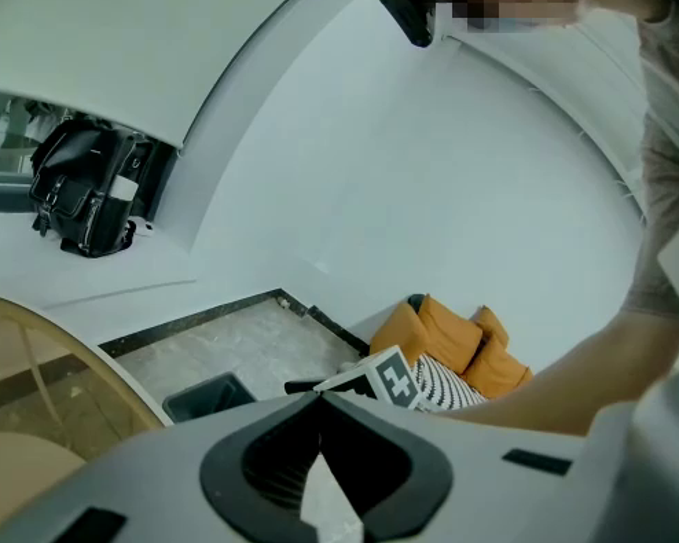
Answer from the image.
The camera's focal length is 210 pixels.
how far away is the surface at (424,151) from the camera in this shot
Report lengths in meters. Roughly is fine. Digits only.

1.32

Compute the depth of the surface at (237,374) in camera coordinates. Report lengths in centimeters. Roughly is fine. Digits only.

73

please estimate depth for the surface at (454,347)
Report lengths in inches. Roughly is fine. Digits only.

48

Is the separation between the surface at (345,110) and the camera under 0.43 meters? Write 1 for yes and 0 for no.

0

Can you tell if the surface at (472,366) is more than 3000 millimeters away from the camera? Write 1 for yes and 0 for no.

0

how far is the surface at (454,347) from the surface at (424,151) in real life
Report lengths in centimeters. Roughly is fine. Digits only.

132

